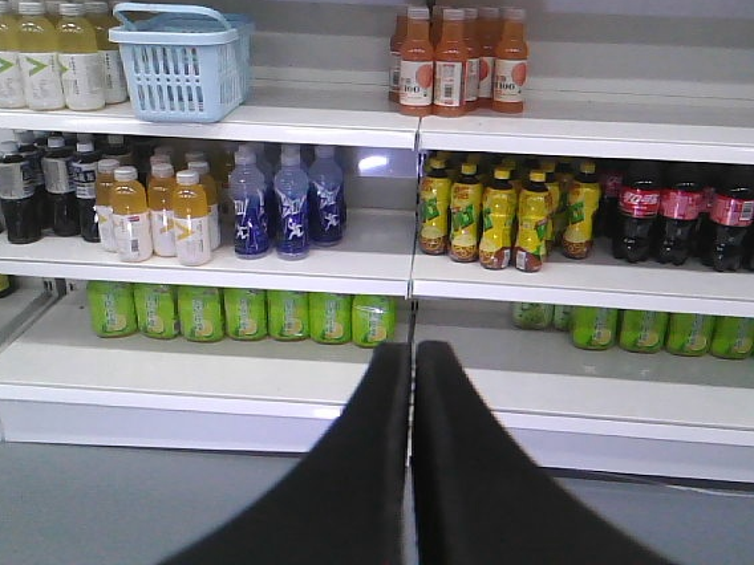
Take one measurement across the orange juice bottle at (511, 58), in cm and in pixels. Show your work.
Physical size ≈ 19.6 cm
Edge pixels: (508, 111), (514, 8)
Apparent size = sqrt((514 - 508)^2 + (111 - 8)^2) = 103 px
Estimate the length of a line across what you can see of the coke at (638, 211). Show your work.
Physical size ≈ 7.2 cm
Edge pixels: (619, 208), (655, 214)
Apparent size = sqrt((655 - 619)^2 + (214 - 208)^2) = 36 px
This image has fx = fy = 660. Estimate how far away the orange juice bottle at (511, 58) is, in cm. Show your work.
Depth = focal length * physical size / apparent size = 660 * 19.6 / 103 = 125.6 cm
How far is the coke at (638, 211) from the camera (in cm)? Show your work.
Depth = focal length * physical size / apparent size = 660 * 7.2 / 36 = 132.0 cm
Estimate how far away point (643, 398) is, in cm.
135.9
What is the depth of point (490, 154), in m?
1.307
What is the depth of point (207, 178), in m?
1.329
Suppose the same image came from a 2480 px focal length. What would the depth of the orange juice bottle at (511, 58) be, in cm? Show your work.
Depth = focal length * physical size / apparent size = 2480 * 19.6 / 103 = 471.9 cm
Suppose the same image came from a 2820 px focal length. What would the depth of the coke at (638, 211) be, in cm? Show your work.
Depth = focal length * physical size / apparent size = 2820 * 7.2 / 36 = 564.0 cm
